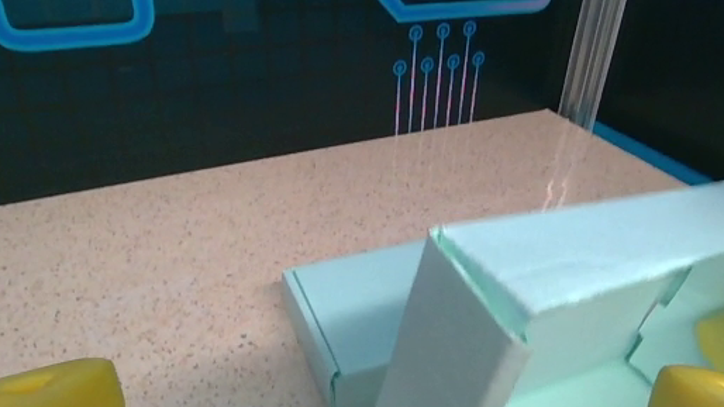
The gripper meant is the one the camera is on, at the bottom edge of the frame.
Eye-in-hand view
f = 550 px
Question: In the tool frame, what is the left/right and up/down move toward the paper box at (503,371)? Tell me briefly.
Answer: Go 0.028 m right and 0.022 m down.

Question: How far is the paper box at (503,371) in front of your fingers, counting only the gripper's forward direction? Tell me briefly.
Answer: 0.027 m ahead.

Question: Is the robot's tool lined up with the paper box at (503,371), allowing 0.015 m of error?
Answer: No

